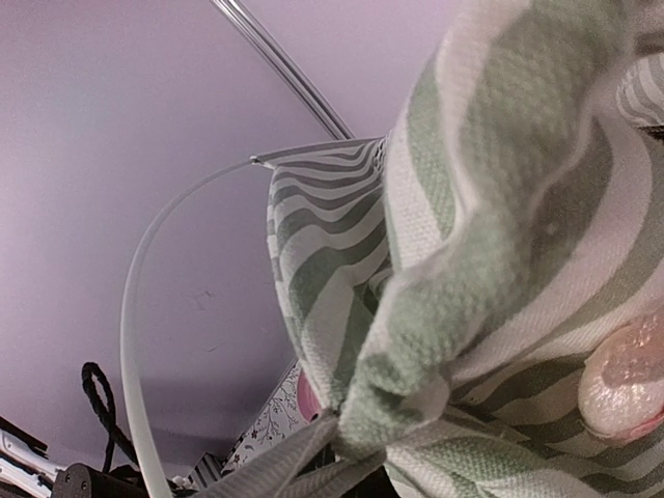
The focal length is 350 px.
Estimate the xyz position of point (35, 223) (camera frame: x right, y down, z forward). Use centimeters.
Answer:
(-47.8, -3.8, 42.7)

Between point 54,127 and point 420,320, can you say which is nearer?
point 420,320

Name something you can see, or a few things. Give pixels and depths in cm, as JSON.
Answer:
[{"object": "bunched fabric", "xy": [457, 342], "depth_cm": 6.8}]

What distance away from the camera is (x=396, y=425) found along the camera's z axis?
6.8 centimetres

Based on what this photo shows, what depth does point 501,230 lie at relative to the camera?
0.06 metres

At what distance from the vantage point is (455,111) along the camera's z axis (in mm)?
64

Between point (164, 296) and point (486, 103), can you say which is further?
point (164, 296)

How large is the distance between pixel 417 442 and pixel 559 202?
0.06 m

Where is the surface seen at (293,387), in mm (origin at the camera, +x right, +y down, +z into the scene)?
(-76, 260, 621)

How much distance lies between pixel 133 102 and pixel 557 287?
0.64 metres

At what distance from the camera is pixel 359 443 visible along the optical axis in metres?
0.07

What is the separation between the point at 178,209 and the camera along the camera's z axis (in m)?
0.58

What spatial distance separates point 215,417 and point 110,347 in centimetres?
25.8

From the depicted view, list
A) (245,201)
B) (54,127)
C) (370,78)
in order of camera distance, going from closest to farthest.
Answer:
(54,127), (370,78), (245,201)

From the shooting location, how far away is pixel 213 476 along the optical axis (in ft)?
1.88

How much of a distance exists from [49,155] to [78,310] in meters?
0.26

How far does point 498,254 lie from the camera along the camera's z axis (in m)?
0.06

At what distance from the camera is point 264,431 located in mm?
588
